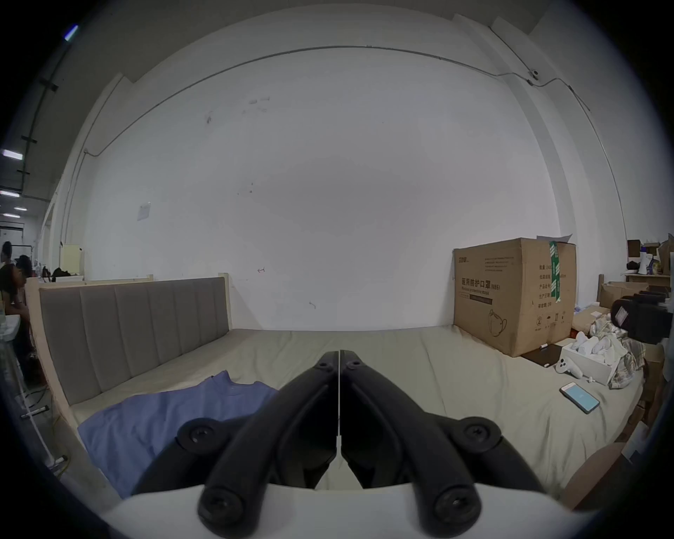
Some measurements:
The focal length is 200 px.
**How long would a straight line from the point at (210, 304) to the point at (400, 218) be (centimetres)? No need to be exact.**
127

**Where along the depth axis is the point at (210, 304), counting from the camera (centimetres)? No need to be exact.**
101

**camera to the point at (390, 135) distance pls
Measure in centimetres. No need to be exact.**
119

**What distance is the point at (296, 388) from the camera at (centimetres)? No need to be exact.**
7

